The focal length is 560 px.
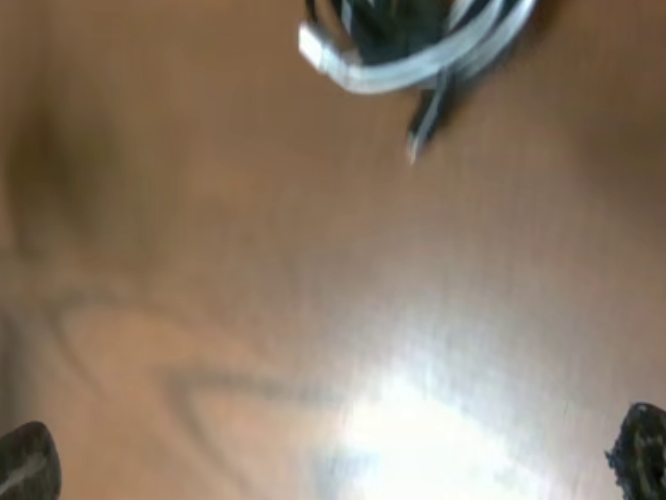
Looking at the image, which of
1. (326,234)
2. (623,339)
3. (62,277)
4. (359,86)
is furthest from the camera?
(62,277)

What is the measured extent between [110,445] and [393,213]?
0.227m

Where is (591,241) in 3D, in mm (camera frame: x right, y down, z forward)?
(95, -3, 206)

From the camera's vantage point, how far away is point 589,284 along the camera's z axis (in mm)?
206

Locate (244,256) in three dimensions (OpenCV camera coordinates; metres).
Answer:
(-0.044, 0.004, 0.279)

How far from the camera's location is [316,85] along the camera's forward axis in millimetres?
257

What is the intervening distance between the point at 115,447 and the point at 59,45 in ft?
0.811

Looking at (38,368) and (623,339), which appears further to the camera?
(38,368)

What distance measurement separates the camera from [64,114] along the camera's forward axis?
1.113 feet

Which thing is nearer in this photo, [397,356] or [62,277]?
[397,356]

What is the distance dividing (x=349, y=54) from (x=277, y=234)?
8.8 cm

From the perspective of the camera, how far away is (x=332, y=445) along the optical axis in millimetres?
258

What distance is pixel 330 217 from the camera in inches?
10.08

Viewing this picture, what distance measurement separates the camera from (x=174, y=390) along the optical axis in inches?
11.96

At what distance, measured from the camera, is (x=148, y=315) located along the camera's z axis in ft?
1.021

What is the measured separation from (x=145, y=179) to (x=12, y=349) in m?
0.169

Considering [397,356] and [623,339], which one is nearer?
[623,339]

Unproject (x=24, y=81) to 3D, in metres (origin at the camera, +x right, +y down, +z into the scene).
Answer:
(-0.199, -0.108, 0.356)

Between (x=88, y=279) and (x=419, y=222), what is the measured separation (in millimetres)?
211

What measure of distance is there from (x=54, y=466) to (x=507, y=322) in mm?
173

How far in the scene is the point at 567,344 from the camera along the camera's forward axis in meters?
0.210

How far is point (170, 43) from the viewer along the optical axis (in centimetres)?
29.7

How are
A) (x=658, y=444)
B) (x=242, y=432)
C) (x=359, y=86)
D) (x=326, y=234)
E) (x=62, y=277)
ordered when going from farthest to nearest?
(x=62, y=277) > (x=242, y=432) > (x=326, y=234) > (x=359, y=86) > (x=658, y=444)
